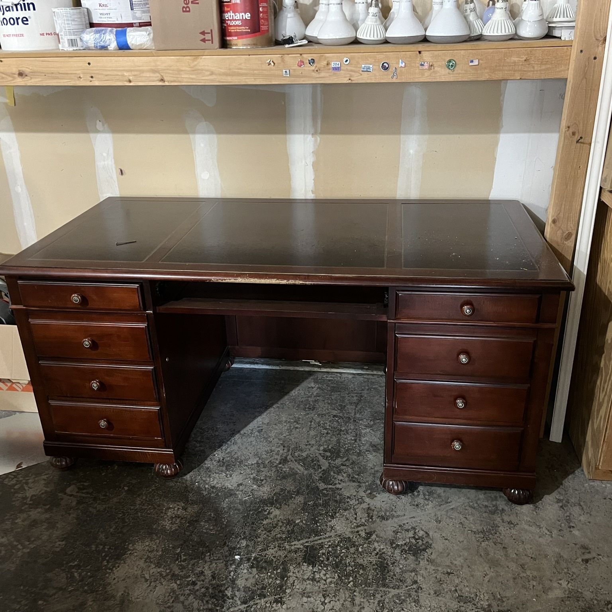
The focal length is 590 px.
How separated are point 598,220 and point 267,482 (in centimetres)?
140

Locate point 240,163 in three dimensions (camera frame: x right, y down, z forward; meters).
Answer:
(-0.26, -0.56, 2.29)

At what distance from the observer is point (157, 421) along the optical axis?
1948 millimetres

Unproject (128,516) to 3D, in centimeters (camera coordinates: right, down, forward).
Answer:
(-57, 67, 187)

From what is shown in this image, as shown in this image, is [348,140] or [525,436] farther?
[348,140]

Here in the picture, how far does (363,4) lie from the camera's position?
1.85 meters

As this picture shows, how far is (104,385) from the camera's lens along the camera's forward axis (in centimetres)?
191

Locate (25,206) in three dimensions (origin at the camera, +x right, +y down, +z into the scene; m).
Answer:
(-1.20, -0.42, 2.50)

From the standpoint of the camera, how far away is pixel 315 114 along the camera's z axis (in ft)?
7.12

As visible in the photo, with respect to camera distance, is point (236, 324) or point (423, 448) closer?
point (423, 448)

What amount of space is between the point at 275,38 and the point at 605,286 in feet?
4.35

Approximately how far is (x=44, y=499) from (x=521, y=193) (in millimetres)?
1998

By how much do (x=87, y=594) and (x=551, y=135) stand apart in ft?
6.83

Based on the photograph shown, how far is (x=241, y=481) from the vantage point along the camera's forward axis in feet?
6.57

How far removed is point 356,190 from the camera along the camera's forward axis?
228cm

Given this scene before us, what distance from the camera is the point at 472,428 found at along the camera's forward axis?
1.80 metres

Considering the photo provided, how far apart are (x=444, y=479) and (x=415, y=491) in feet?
0.39

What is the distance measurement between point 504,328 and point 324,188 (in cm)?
96

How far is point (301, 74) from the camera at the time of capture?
5.69 feet

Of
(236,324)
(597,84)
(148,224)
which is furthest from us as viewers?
(236,324)

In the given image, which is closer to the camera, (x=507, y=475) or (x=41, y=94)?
(x=507, y=475)

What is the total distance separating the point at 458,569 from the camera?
166 centimetres

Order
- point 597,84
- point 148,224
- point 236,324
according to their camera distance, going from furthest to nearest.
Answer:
point 236,324
point 148,224
point 597,84
